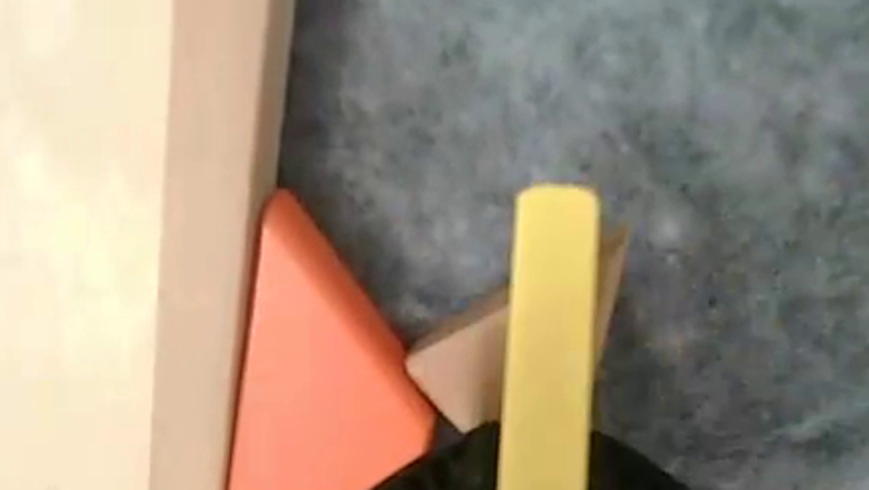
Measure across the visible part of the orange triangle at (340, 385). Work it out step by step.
Physical size ≈ 2.3 cm
Edges: (243, 375), (422, 394)
Apparent size = sqrt((422 - 243)^2 + (394 - 375)^2) = 180 px
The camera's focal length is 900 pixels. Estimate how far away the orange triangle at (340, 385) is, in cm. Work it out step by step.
Depth = focal length * physical size / apparent size = 900 * 2.3 / 180 = 11.5 cm
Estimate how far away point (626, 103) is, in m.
0.108
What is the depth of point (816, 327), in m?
0.120
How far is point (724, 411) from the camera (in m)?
0.127
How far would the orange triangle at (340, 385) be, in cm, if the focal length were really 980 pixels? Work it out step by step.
Depth = focal length * physical size / apparent size = 980 * 2.3 / 180 = 12.5 cm
